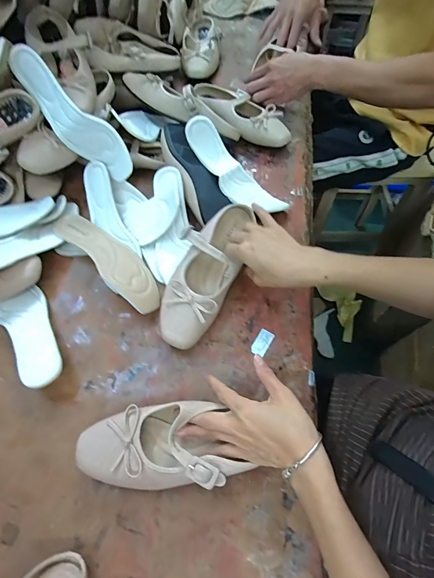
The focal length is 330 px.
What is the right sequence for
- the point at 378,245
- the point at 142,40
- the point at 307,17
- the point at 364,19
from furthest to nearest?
the point at 364,19, the point at 378,245, the point at 307,17, the point at 142,40

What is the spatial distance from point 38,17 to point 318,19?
0.634 m

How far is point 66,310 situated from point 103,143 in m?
0.278

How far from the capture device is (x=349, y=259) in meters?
0.408

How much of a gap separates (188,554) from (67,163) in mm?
587

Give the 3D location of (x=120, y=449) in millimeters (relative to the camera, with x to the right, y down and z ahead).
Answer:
(-113, 187, 382)

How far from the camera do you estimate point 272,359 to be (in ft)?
1.533

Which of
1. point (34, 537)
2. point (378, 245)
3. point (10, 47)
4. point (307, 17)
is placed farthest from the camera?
point (378, 245)

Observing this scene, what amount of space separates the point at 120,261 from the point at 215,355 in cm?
20.8

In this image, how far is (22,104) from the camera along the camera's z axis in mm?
512

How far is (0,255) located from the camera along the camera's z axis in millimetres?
476

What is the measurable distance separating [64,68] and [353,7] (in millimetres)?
1436

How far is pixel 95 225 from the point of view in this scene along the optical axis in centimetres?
55.4

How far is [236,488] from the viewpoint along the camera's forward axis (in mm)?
399

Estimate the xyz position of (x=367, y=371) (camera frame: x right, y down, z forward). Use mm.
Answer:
(526, 289, 1158)

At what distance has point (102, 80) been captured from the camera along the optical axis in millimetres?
627

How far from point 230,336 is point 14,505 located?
33.9 centimetres

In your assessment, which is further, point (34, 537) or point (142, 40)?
point (142, 40)

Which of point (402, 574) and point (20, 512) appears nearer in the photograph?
point (402, 574)

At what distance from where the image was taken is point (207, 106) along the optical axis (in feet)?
2.001

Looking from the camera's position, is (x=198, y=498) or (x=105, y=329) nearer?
(x=198, y=498)

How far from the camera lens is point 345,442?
466 mm

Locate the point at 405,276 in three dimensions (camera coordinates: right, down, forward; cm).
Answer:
(22.1, -1.5, 38.8)
